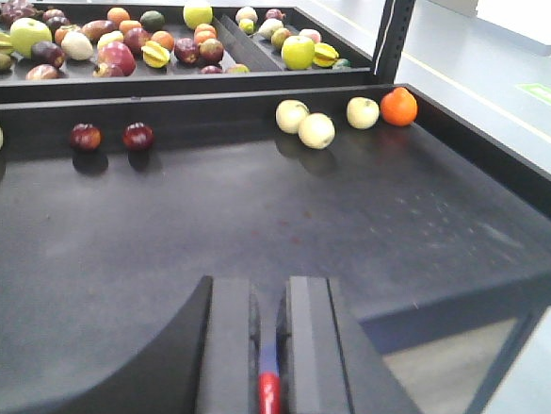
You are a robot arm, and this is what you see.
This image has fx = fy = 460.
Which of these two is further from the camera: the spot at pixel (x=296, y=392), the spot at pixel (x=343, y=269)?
the spot at pixel (x=343, y=269)
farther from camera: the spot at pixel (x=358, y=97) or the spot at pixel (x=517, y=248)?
the spot at pixel (x=358, y=97)
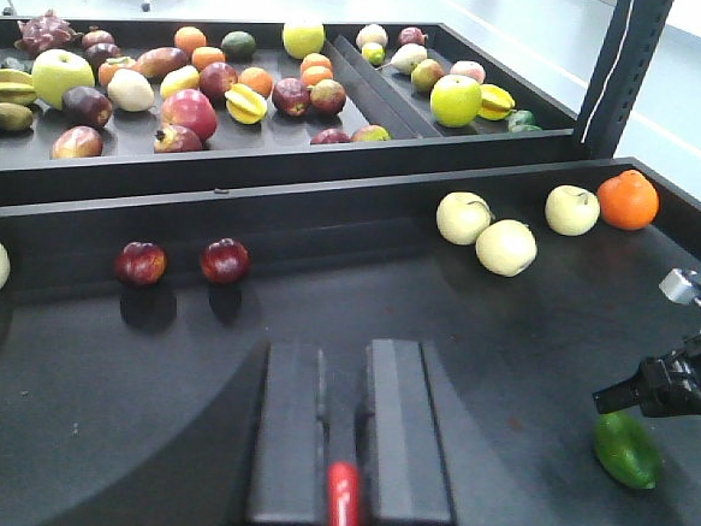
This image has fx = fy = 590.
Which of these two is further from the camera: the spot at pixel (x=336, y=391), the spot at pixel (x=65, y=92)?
the spot at pixel (x=65, y=92)
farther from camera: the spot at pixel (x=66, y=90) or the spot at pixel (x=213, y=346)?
the spot at pixel (x=66, y=90)
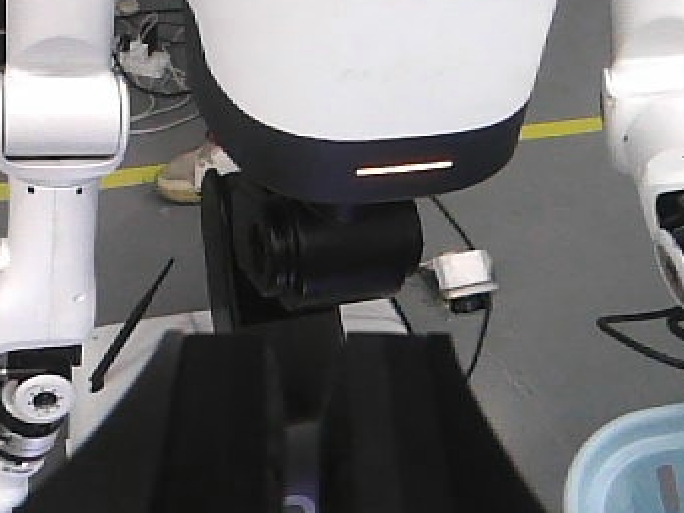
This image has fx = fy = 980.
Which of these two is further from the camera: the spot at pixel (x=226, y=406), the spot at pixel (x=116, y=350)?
the spot at pixel (x=116, y=350)
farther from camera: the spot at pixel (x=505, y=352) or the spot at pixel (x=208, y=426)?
the spot at pixel (x=505, y=352)
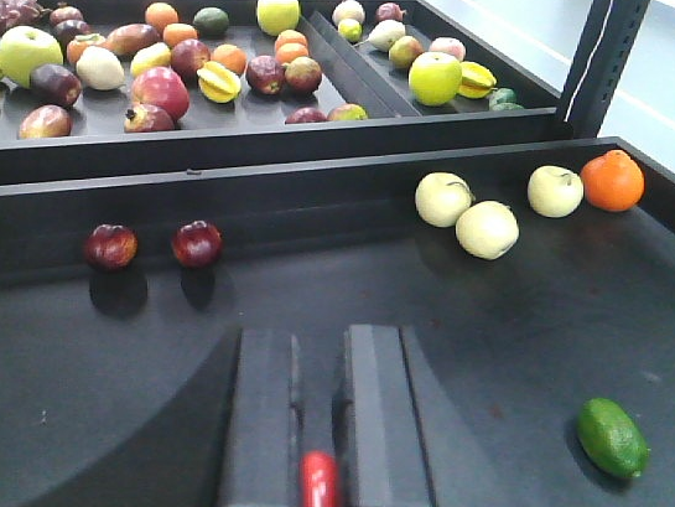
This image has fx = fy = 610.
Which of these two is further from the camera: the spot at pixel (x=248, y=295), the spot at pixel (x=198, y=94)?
the spot at pixel (x=198, y=94)
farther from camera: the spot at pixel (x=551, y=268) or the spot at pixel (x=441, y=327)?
the spot at pixel (x=551, y=268)
